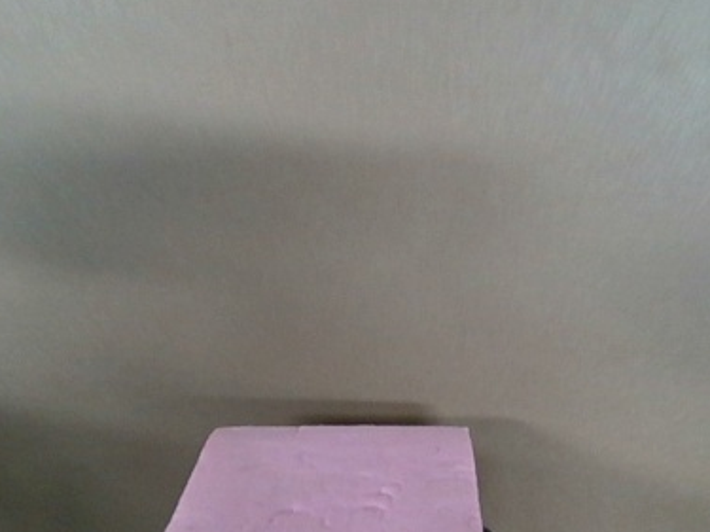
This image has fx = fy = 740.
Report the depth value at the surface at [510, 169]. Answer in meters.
0.169 m
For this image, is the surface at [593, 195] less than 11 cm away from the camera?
no
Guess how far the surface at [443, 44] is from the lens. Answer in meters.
0.166 m
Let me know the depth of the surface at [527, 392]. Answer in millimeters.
179 mm
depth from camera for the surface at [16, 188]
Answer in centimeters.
18.9 cm
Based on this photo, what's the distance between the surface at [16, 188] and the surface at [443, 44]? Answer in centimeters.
11.2 cm
